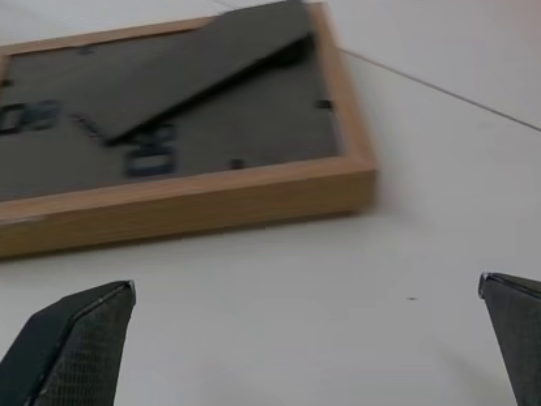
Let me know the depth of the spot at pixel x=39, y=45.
276 millimetres

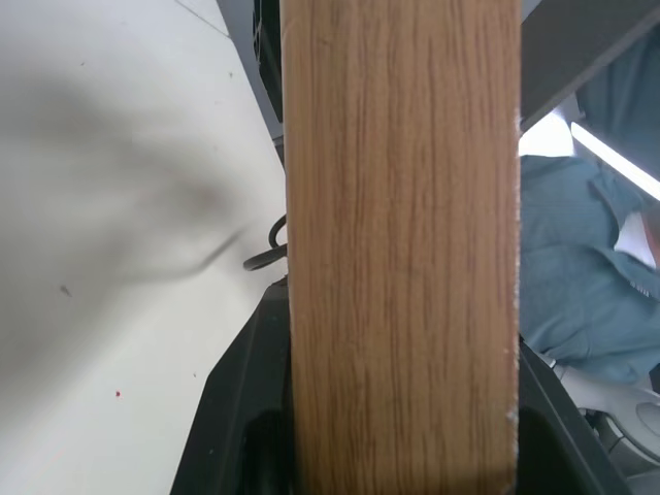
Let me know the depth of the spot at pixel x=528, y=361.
74 millimetres

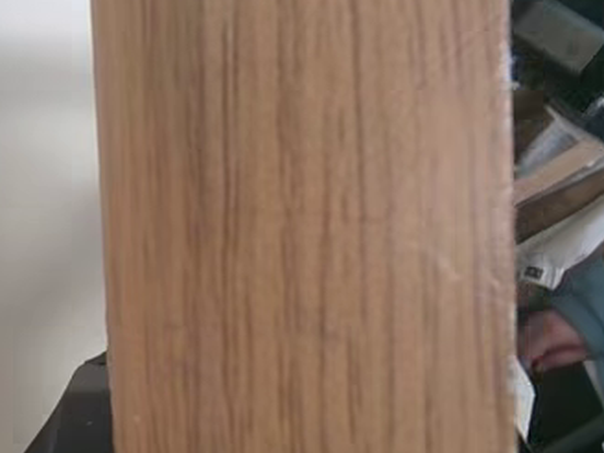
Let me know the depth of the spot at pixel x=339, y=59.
60 millimetres

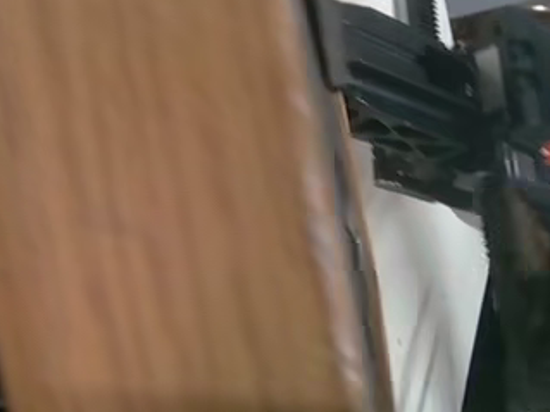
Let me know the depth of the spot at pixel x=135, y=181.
53 millimetres

